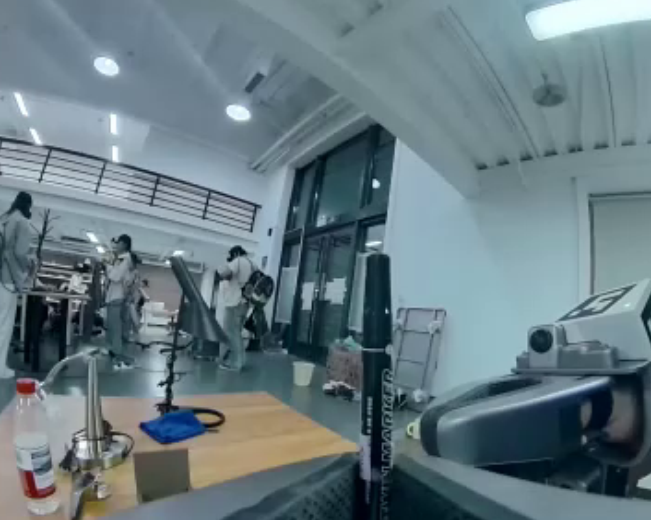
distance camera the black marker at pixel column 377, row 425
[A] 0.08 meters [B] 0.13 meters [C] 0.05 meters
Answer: [A] 0.08 meters
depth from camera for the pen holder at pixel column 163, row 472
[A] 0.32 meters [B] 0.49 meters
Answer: [A] 0.32 meters
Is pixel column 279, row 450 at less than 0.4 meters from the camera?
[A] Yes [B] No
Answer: [B] No
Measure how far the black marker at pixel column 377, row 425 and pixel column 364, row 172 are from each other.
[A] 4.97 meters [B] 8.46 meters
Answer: [A] 4.97 meters
